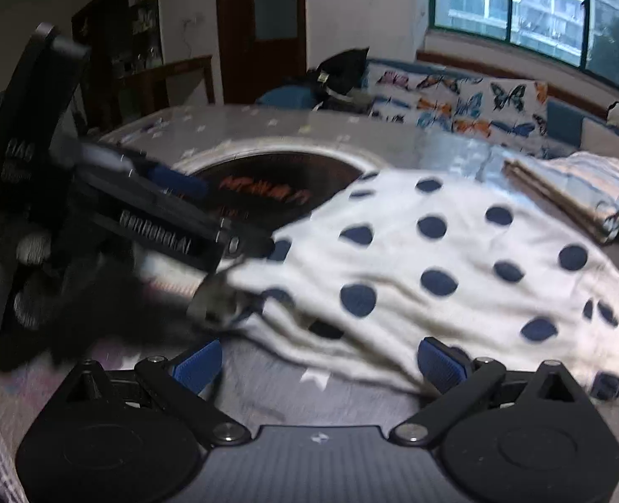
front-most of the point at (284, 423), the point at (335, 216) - the point at (284, 423)
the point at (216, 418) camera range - 6.1 centimetres
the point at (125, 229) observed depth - 11.6 centimetres
